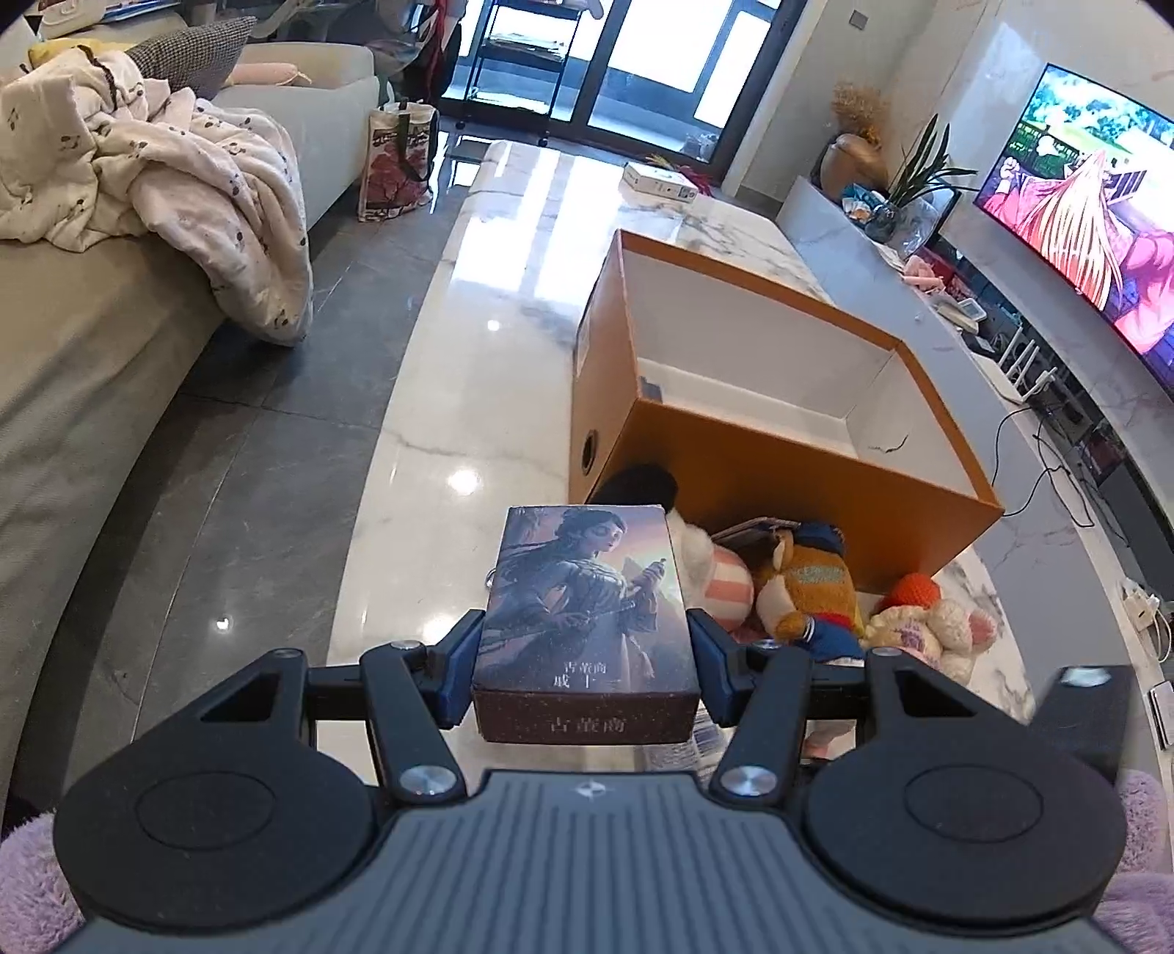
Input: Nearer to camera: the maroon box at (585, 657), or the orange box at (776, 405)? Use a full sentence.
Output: In the comparison between the maroon box at (585, 657) and the orange box at (776, 405), the closer to the camera is the maroon box.
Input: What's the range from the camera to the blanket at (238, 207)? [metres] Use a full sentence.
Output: In this image, the depth of the blanket at (238, 207) is roughly 0.529 metres.
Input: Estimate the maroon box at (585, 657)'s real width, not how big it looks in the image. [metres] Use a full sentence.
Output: The maroon box at (585, 657) measures 0.048 metres across.
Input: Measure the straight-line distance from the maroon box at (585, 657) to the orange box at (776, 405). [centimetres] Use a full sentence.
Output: The orange box at (776, 405) lies at a distance from the maroon box at (585, 657) of about 44.1 centimetres.
